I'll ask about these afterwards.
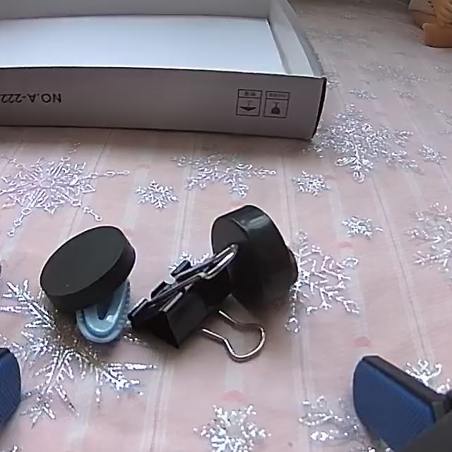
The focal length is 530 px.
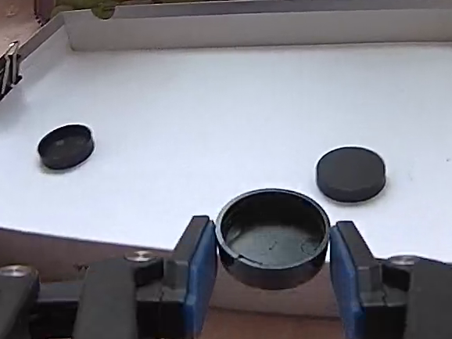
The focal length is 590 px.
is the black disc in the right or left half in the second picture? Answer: Right
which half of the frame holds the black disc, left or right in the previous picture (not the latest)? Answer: Left
